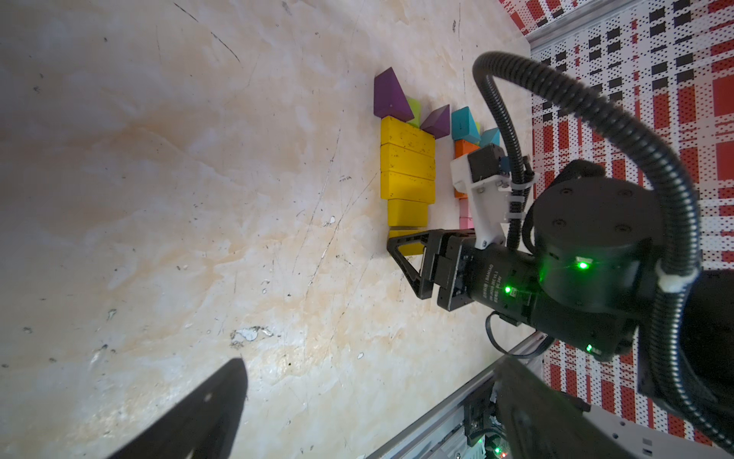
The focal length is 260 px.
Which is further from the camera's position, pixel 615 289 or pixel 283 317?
pixel 283 317

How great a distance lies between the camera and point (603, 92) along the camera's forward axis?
23.70 inches

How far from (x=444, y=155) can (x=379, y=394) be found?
316mm

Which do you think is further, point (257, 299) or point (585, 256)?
point (257, 299)

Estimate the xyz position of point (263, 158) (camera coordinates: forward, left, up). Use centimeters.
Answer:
(21.6, 8.9, 5.4)

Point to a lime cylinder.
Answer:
(413, 111)

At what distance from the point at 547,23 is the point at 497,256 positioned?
0.73 metres

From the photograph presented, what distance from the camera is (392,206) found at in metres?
0.31

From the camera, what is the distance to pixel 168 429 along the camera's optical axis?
64 millimetres

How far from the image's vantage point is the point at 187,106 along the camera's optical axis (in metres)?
0.18

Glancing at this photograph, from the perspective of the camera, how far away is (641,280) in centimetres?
13.5

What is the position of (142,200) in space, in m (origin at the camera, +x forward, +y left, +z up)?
(0.165, 0.146, 0.016)

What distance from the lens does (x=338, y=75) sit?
26.7 centimetres

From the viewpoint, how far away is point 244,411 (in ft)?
0.66

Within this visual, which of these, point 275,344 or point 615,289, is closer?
point 615,289

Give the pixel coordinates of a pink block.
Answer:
(464, 214)

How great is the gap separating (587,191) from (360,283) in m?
0.20

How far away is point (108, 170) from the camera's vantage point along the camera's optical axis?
0.15 meters

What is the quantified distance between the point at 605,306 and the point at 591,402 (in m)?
0.69
